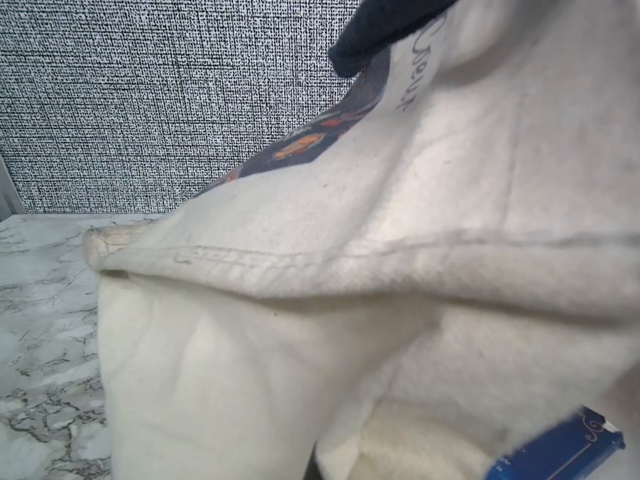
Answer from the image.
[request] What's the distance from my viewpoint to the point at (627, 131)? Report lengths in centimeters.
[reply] Estimated at 5.2 cm.
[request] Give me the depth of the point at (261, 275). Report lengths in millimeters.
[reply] Looks like 102 mm.
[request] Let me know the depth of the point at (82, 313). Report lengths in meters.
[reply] Around 0.313 m.
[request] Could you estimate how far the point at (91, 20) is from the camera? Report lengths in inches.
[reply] I'd say 17.4 in.
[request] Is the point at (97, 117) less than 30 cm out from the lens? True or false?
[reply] False
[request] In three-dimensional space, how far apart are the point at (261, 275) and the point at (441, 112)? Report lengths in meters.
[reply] I get 0.063 m.
